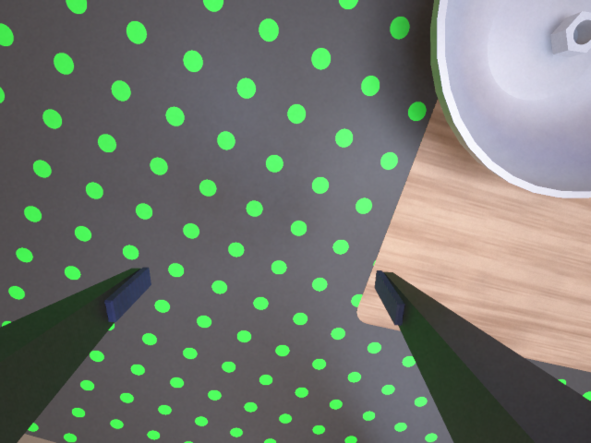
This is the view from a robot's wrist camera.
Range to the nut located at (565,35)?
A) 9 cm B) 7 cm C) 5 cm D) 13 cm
D
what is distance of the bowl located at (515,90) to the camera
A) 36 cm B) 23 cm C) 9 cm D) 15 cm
D
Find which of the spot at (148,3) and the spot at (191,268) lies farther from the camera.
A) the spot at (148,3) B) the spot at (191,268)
B
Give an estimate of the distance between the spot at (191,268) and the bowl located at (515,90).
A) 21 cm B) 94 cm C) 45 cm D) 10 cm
A
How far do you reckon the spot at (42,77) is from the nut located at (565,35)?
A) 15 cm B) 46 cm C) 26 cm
C
